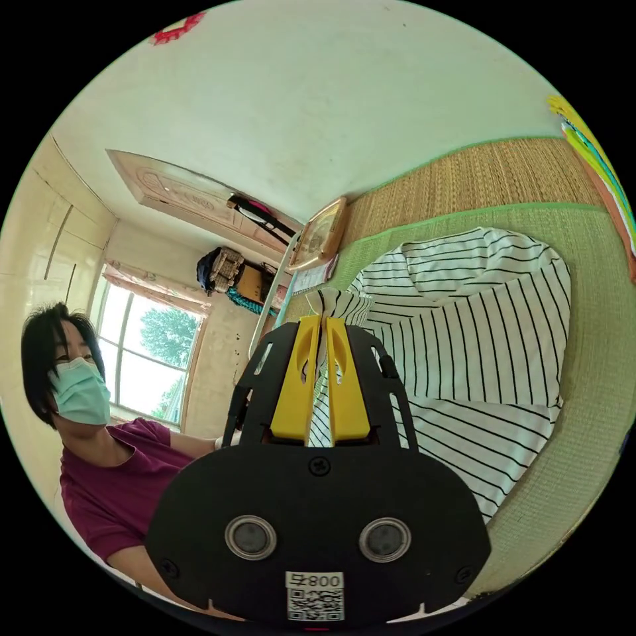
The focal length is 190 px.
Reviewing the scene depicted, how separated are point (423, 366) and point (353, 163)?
82.0 centimetres

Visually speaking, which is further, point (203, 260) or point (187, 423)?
point (187, 423)

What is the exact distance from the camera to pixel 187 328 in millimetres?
2994

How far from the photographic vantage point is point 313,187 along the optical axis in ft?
2.787

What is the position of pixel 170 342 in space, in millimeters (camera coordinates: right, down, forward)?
(-2848, 388, 2897)

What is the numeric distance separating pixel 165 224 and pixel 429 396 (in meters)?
3.288

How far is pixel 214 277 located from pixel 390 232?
2.311m

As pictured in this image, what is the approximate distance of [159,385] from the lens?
108.74 inches

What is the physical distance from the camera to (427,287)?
383 millimetres

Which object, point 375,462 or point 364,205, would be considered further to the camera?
point 364,205

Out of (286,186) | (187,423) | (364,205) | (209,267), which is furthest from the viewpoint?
(187,423)

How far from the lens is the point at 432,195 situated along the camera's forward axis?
0.426m

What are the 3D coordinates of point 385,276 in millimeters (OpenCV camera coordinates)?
(196, -131, 506)

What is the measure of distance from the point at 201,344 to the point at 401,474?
365.2 cm

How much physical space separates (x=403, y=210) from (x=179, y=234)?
124.17 inches

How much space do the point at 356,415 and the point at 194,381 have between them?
384.9 cm

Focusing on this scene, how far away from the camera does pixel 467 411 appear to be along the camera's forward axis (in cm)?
22.6

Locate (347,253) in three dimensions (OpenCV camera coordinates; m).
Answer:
(0.123, -0.287, 0.741)

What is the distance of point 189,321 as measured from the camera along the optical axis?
299.9cm

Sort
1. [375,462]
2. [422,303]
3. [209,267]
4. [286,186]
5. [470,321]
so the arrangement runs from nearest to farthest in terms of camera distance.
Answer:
[375,462] → [470,321] → [422,303] → [286,186] → [209,267]

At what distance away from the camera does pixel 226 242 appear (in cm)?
212.8

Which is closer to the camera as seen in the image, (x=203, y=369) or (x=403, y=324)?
(x=403, y=324)

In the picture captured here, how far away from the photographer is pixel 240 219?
61.85 inches
